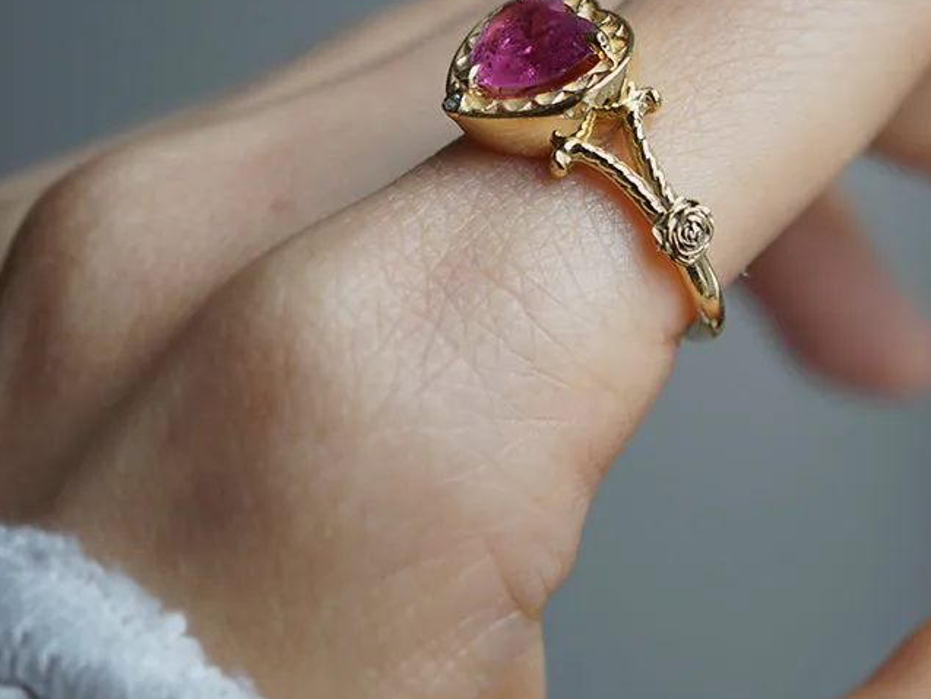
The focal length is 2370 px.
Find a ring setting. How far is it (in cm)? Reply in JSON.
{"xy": [579, 116], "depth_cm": 12.9}
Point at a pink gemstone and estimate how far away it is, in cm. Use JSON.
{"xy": [532, 47], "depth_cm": 13.2}
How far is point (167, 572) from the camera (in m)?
0.122
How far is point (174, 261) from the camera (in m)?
0.139
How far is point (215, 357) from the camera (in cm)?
12.6
